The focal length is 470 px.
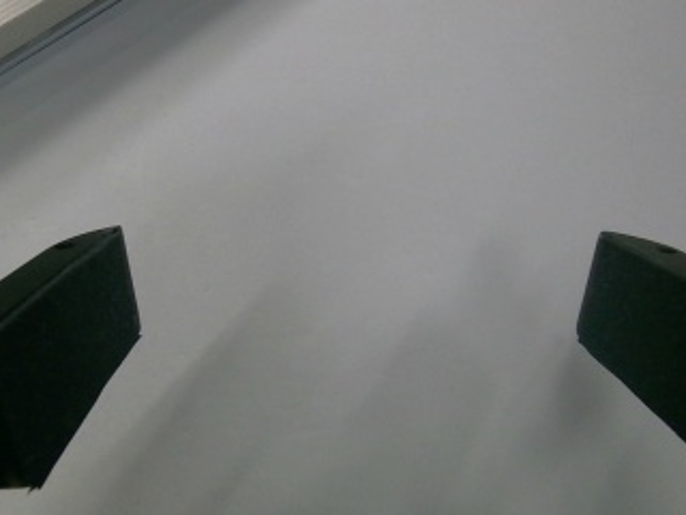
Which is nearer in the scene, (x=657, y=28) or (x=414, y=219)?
(x=414, y=219)

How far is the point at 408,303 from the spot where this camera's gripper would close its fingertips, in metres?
0.023

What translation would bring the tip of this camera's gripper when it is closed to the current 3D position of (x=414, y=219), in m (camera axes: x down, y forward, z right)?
(-0.013, 0.028, 0.016)

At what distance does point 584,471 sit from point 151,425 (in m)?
0.104

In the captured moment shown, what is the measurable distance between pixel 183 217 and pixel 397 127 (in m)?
0.075

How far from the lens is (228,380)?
0.118m

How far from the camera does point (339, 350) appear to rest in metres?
0.122

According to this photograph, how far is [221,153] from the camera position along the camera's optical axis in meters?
0.152

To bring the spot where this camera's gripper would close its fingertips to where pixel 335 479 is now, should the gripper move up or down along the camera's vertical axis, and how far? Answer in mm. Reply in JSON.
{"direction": "down", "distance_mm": 49}

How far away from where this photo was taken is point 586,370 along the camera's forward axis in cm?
11.9

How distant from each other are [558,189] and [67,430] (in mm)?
140

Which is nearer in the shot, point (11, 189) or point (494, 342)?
point (494, 342)

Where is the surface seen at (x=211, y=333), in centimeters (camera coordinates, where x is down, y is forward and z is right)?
(2.0, 12.4, -3.6)

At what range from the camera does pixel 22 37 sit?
0.540 feet

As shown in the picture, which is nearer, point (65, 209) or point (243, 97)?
point (65, 209)

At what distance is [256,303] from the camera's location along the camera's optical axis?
0.128m

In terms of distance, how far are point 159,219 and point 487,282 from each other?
98mm

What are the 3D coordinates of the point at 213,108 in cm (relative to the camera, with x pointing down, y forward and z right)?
(-5.2, 16.1, -4.5)

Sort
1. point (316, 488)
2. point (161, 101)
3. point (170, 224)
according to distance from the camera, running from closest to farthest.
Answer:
1. point (316, 488)
2. point (170, 224)
3. point (161, 101)

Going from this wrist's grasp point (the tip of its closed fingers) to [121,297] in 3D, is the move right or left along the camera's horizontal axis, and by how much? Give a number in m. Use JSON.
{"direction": "left", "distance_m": 0.047}

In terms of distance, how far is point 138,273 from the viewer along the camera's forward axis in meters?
0.132

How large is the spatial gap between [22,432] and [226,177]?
0.099m

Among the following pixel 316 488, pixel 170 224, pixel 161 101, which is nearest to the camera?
pixel 316 488

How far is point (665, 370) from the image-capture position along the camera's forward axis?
76mm

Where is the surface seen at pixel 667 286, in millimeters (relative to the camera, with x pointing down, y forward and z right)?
(5, 75, 51)

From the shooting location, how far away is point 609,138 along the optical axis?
0.153 m

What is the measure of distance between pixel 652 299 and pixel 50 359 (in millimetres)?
95
